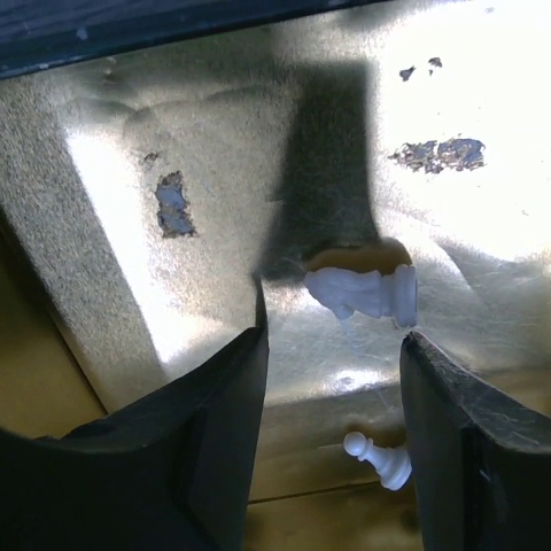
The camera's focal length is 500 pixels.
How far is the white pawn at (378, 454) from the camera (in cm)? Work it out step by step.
Real span ≈ 2.4 cm
Endpoints: (355, 432), (406, 479)
Apparent span = √((406 - 355)² + (479 - 432)²) = 69 px
Depth = focal length · real span / apparent span = 500 · 2.4 / 69 = 17.4 cm
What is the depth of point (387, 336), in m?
0.159
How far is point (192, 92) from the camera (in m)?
0.119
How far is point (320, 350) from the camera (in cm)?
16.1
